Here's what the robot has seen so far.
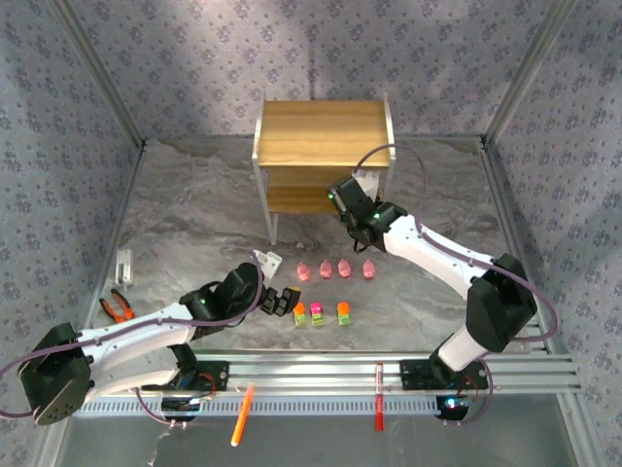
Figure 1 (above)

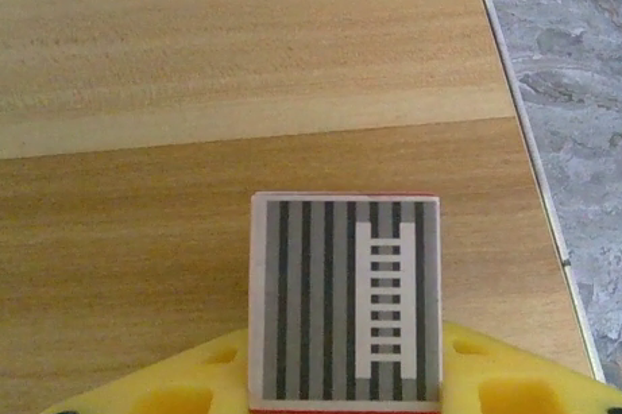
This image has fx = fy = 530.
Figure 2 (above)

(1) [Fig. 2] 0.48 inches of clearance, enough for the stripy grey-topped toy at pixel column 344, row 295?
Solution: No
